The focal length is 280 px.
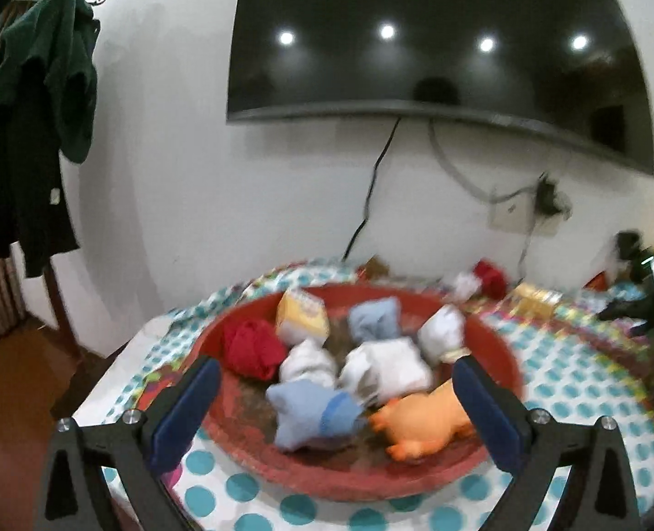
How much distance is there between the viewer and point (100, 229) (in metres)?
0.73

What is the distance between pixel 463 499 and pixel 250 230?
0.60m

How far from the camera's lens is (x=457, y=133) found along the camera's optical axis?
45.7 cm

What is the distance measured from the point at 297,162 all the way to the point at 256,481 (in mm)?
532

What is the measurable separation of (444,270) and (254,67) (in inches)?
21.22

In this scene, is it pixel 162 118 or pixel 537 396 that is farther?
pixel 162 118

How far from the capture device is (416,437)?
0.515ft

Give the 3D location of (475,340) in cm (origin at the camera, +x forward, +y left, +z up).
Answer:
(29.8, -17.9, -9.0)

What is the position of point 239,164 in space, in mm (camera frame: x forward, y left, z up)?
(569, 191, 221)

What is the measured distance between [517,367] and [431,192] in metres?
0.38

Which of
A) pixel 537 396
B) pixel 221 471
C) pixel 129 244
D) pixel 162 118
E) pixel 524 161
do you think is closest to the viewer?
pixel 221 471

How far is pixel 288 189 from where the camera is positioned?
56.5 cm

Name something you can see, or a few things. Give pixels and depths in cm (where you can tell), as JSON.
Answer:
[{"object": "dark screen", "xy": [432, 33]}, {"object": "red round tray", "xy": [340, 477], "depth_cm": 15.7}, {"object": "red sock", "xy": [250, 351], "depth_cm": 24.3}, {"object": "yellow box", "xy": [301, 317], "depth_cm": 31.1}, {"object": "orange toy animal", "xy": [425, 423], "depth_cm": 16.3}, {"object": "light blue sock", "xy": [310, 413], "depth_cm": 16.5}]

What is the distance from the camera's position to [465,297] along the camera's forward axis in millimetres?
426

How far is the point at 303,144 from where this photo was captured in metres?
0.53

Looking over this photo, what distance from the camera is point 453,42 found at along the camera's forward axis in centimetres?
32.0

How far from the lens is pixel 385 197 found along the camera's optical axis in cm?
52.9

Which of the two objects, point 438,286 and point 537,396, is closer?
point 537,396
